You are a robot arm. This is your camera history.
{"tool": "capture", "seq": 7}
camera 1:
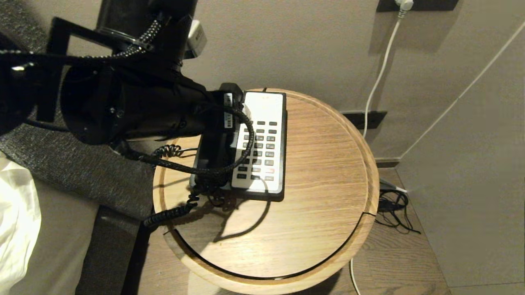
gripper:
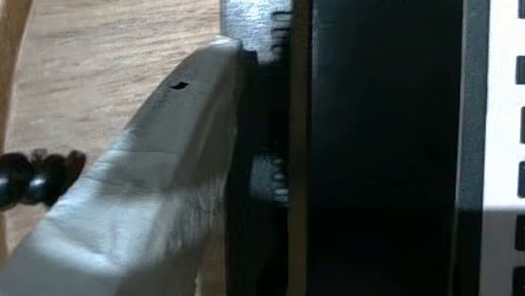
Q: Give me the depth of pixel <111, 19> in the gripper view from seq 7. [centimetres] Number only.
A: 21.6
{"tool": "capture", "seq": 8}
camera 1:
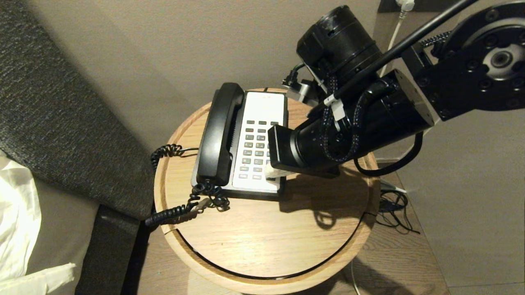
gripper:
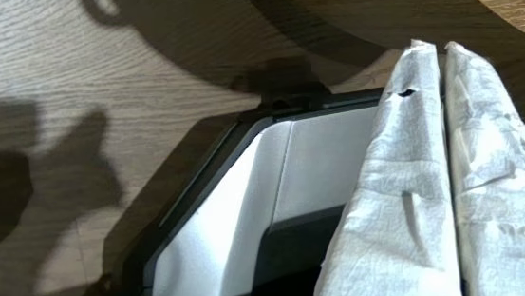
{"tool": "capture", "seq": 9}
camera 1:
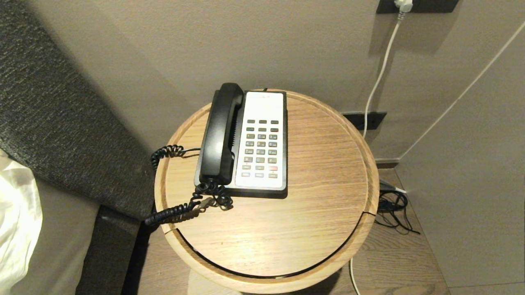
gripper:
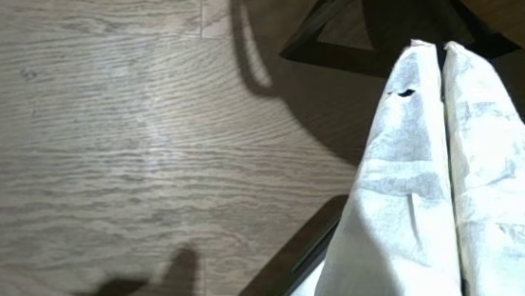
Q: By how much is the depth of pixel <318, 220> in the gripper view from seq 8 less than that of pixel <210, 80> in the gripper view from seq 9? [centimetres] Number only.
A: 18.7
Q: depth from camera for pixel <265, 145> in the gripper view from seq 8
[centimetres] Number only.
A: 56.4
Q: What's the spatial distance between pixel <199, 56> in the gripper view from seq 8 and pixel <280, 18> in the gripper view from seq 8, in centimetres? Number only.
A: 12.2
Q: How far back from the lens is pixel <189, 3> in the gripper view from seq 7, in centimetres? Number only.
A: 21.4
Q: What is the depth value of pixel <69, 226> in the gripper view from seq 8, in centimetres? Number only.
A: 78.2
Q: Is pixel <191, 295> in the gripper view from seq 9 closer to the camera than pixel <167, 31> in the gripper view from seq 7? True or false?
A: false
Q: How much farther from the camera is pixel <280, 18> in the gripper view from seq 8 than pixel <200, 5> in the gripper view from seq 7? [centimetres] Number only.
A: 62.6
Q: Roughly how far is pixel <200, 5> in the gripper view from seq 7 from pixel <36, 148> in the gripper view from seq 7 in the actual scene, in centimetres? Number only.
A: 7.1
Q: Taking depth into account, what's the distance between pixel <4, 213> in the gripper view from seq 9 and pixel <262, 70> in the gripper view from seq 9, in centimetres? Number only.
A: 32.6
